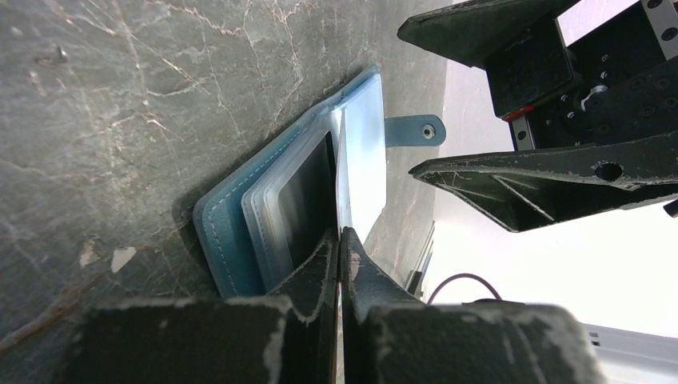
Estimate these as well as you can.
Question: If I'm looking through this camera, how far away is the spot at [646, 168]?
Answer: Roughly 5.5 in from the viewpoint.

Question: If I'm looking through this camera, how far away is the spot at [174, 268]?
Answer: Roughly 3.6 in from the viewpoint.

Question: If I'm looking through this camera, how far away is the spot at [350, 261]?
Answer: Roughly 4.1 in from the viewpoint.

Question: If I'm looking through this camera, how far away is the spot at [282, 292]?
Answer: Roughly 3.2 in from the viewpoint.

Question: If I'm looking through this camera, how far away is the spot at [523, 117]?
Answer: Roughly 8.6 in from the viewpoint.

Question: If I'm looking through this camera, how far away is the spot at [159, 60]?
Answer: Roughly 3.1 in from the viewpoint.

